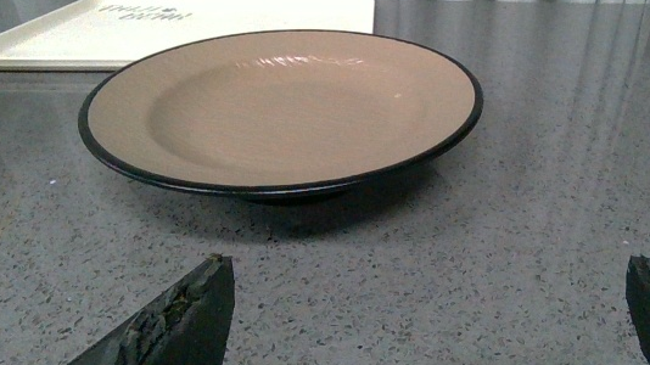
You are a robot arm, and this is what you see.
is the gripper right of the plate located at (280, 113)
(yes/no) yes
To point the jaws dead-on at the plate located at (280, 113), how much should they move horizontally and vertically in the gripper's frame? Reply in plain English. The alignment correction needed for the plate located at (280, 113) in the gripper's own frame is 7.4 cm left and 6.3 cm down.
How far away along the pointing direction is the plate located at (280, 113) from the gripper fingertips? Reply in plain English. Depth-wise, along the approach, the plate located at (280, 113) lies in front of the fingers by 21.6 cm.
